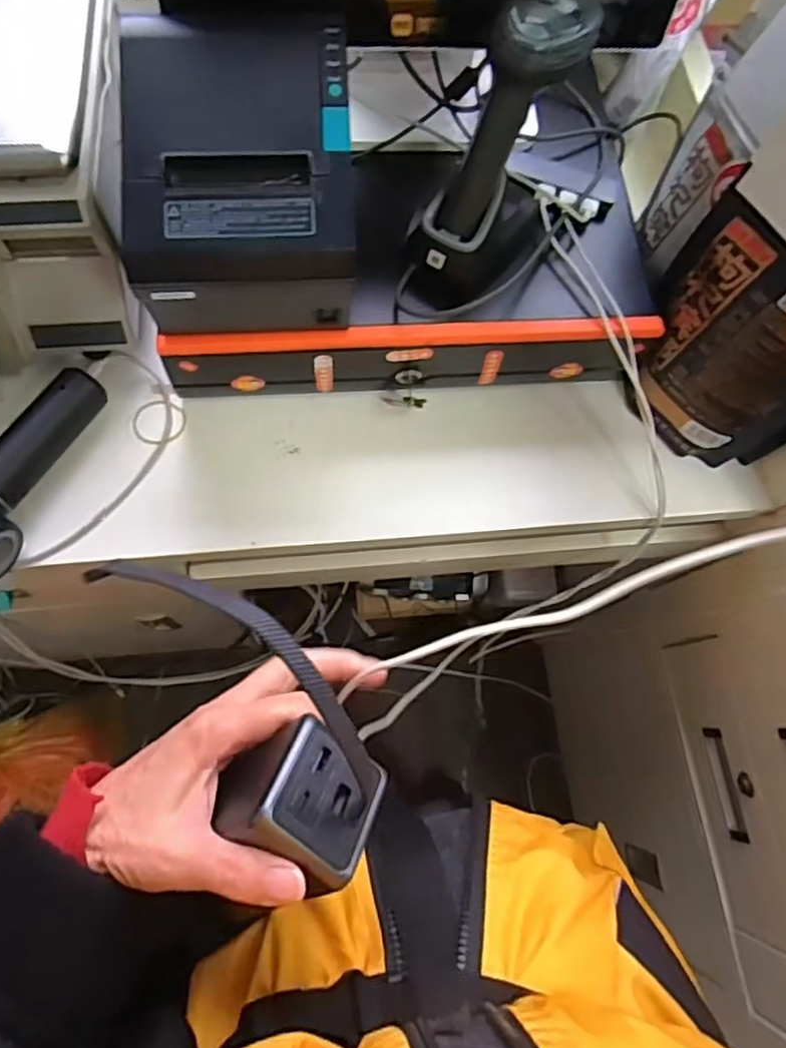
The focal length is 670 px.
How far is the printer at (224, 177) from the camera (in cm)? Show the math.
Endpoints: (238, 27), (238, 332)
Actual size ≈ 21.5 cm
Size in pixels = 332 - 27 = 305 px
Depth = focal length * actual size / size in pixels = 670 * 21.5 / 305 = 47.2 cm
